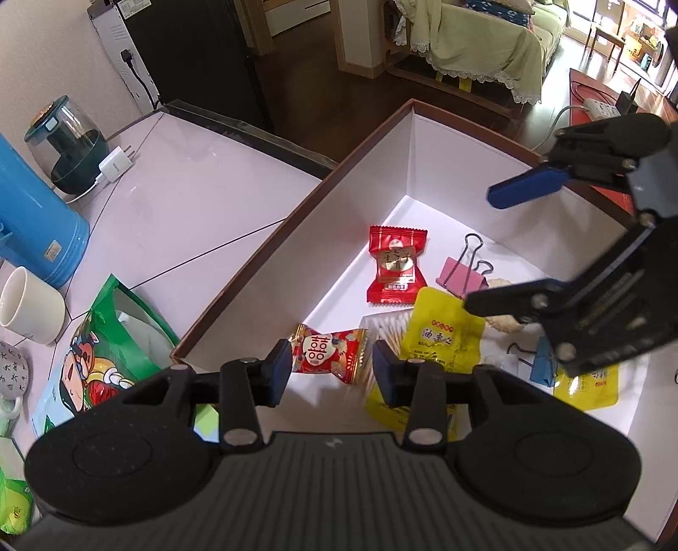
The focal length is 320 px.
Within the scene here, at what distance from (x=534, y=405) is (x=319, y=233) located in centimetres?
16.6

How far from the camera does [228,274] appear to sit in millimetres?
300

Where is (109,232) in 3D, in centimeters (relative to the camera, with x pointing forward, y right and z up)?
(36.0, -31.3, 5.3)

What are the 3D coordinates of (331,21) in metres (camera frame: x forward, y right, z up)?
(2.352, -0.022, 2.394)

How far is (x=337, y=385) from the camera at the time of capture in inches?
9.29

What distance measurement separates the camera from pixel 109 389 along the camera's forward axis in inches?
7.27

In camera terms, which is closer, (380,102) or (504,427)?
(504,427)

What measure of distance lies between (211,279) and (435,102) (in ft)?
5.706

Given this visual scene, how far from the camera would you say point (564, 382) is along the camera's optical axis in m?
0.205

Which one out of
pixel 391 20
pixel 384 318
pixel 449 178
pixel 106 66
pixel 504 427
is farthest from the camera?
pixel 391 20

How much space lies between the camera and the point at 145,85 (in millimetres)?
585

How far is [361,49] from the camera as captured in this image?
1.575 m

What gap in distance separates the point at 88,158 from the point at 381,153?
471 mm

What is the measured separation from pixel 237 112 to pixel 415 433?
961mm

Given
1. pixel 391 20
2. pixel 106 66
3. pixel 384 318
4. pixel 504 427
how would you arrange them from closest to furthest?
pixel 504 427 → pixel 384 318 → pixel 106 66 → pixel 391 20

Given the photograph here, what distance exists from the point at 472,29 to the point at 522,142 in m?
0.649

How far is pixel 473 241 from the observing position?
282 millimetres

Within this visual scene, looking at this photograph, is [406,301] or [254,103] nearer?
[406,301]

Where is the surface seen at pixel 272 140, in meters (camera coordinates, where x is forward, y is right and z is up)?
(0.394, -0.081, 0.173)

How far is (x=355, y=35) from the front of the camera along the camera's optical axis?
4.945 feet

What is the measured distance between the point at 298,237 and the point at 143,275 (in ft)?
0.785

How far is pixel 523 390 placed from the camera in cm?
7.4

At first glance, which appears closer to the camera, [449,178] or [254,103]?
[449,178]
